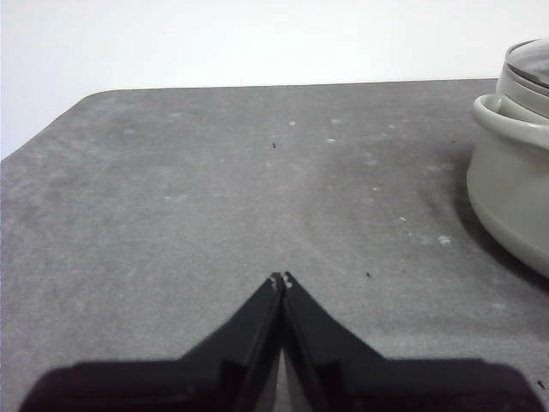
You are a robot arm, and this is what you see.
I want the one farther from the camera, the surface at (144, 253) or the surface at (172, 176). Answer: surface at (172, 176)
Estimate how far from the lens the surface at (379, 324) is. I need it in metres. Answer: 0.273
Is the surface at (452, 94) less than 1 metre out from the lens? Answer: Yes
